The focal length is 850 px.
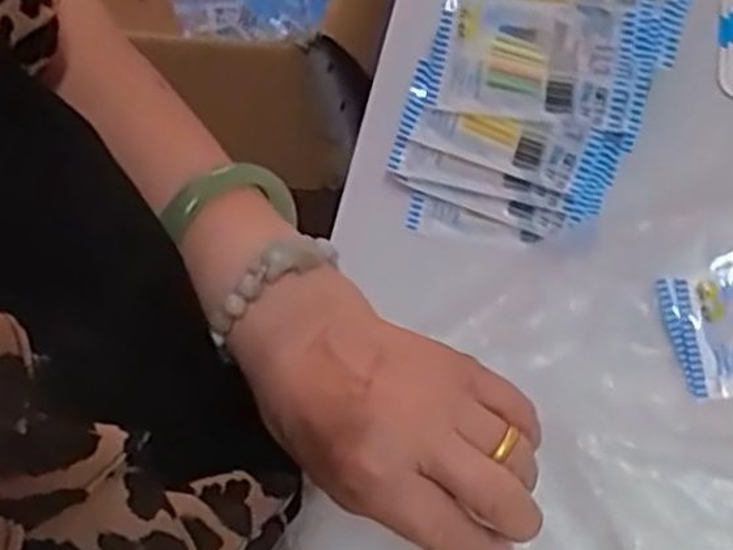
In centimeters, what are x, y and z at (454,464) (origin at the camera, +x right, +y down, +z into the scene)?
(3.3, 7.0, 30.7)

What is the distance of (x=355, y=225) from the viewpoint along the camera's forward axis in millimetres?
494

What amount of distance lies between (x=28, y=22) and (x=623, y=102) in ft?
0.889

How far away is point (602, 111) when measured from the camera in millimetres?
434

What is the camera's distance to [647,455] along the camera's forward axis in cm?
39.1

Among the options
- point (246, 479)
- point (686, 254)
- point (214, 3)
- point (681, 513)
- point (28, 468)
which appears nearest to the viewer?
point (28, 468)

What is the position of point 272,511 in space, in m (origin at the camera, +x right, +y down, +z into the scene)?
(-0.037, 0.097, 0.350)

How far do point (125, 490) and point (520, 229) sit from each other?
25.6cm

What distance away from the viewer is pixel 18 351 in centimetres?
22.9

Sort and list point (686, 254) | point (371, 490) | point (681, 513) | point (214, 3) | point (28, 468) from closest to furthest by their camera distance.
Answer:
point (28, 468) → point (371, 490) → point (681, 513) → point (686, 254) → point (214, 3)

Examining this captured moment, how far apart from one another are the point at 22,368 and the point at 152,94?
0.215 metres

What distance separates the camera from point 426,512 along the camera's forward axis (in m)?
0.312

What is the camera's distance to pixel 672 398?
40.2 cm

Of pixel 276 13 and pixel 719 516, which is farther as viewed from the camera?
pixel 276 13

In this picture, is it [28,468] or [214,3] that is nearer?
[28,468]

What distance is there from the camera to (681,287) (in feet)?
1.381

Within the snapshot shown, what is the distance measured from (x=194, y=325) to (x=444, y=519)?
0.400 feet

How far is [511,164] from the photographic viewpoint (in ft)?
1.469

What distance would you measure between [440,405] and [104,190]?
0.142 metres

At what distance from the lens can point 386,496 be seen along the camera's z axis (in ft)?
1.014

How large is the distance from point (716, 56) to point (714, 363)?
193 millimetres

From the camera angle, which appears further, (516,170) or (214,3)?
(214,3)

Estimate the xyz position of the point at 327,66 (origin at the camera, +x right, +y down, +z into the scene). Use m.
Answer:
(-0.027, -0.165, 0.704)
